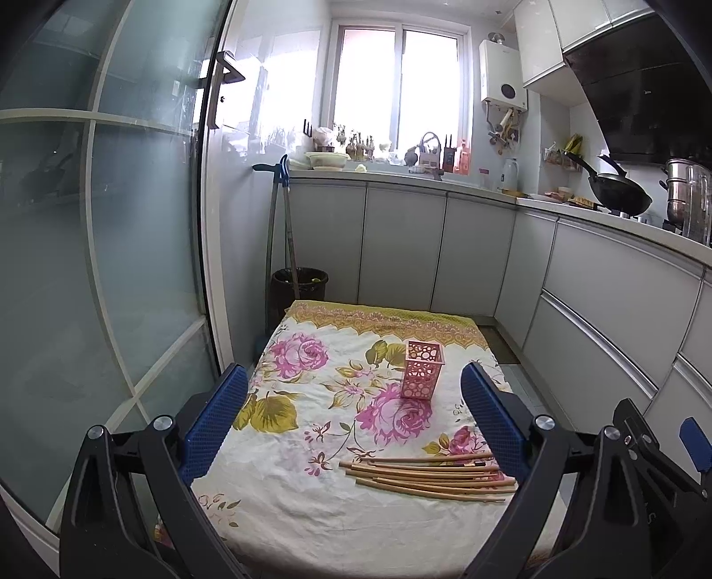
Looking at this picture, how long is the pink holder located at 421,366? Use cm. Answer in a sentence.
The span of the pink holder located at 421,366 along its longest direction is 12.0 centimeters.

